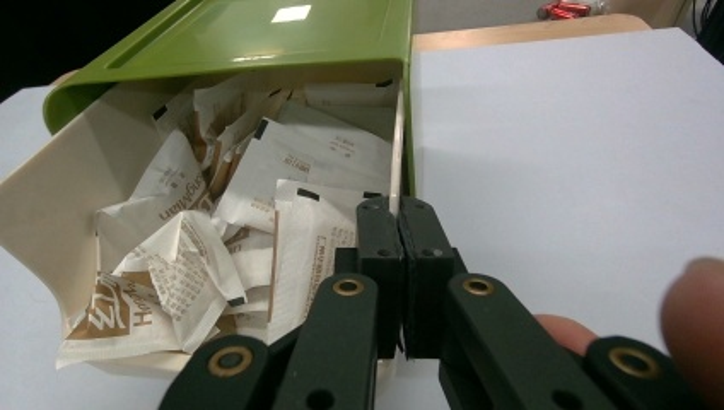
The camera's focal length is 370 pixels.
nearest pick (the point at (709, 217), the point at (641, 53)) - The point at (709, 217)
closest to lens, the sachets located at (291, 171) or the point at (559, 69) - The sachets located at (291, 171)
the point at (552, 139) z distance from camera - 10.9 inches
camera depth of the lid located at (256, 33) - 6.4 inches
